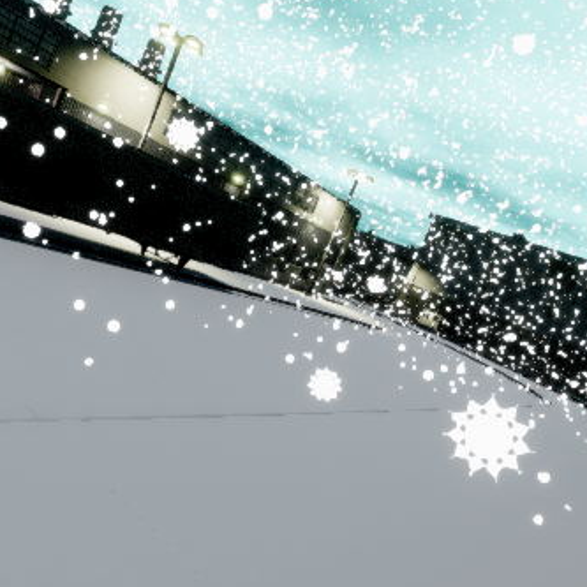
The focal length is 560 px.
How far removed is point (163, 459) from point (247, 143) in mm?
31456

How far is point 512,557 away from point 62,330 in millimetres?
7574

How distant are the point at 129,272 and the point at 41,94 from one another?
10973mm

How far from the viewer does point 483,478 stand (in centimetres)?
1041

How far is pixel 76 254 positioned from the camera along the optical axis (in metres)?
14.1

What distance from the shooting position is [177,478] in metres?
5.42

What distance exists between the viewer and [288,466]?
6.99 m

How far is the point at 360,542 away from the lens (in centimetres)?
575

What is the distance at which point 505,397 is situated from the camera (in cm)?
2947

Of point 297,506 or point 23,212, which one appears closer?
point 297,506

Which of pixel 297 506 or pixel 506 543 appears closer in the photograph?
pixel 297 506

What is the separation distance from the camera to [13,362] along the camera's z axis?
23.8ft

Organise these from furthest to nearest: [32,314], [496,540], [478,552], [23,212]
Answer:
[23,212]
[32,314]
[496,540]
[478,552]

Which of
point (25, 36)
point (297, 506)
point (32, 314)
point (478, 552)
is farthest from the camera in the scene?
point (25, 36)

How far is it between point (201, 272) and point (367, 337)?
10.1 m

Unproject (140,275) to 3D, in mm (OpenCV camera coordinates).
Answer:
(-5315, -605, 19139)

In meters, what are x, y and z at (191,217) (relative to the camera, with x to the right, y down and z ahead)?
(-3.91, -2.86, 21.12)

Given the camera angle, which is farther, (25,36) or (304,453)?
(25,36)

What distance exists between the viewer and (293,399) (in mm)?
11414

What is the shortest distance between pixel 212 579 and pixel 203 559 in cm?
23

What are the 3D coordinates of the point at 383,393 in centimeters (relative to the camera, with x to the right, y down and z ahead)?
(251, 286, 1619)

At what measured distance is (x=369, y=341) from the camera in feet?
96.5

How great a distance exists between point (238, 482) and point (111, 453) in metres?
1.39
